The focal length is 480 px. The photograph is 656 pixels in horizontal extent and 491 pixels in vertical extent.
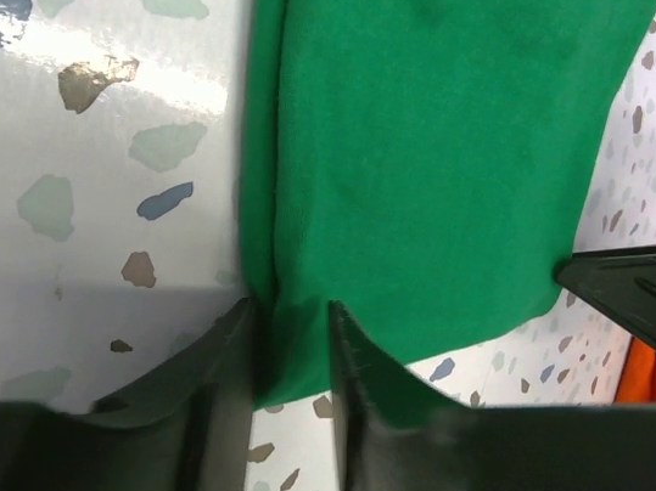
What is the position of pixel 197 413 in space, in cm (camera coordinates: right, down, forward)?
(-1.9, 2.5, 7.0)

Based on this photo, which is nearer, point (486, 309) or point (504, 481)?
point (504, 481)

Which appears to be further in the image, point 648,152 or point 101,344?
point 648,152

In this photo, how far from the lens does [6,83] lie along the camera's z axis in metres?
0.095

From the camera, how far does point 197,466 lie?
0.061 m

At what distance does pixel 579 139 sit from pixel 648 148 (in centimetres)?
15.2

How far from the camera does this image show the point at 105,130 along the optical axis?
110mm

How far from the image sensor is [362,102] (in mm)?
147

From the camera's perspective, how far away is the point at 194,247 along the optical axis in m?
0.134

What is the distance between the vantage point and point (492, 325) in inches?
9.09

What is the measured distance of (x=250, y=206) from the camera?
0.139 metres

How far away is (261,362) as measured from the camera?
0.493ft

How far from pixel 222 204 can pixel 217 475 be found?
0.079 meters

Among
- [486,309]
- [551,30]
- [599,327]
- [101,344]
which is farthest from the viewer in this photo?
[599,327]

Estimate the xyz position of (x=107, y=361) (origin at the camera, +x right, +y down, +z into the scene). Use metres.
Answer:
(-0.059, 0.031, 0.126)

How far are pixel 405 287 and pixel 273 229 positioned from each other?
2.61 inches

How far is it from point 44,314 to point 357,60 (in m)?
0.109

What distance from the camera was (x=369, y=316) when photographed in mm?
176

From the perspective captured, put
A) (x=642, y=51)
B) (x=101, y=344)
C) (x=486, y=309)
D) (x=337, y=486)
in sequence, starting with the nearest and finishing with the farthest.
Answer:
(x=337, y=486)
(x=101, y=344)
(x=486, y=309)
(x=642, y=51)

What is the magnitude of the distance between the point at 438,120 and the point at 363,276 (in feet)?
0.206

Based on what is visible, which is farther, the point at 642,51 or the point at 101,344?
the point at 642,51

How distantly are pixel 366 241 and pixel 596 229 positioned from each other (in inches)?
9.08

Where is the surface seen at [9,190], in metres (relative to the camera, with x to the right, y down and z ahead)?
(-0.070, -0.012, 0.101)
